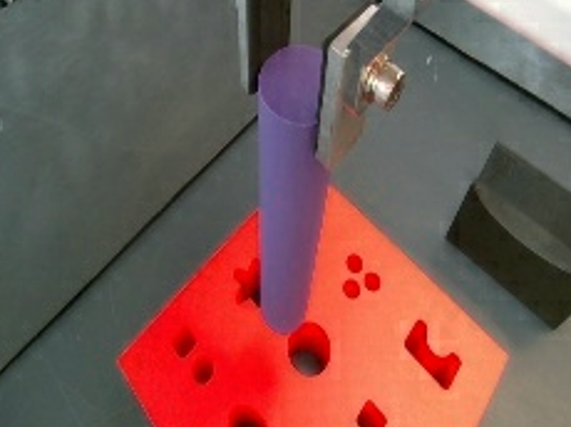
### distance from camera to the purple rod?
17.8 cm

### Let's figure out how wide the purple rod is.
3.0 cm

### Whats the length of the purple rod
15.9 cm

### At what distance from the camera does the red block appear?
31.2 cm

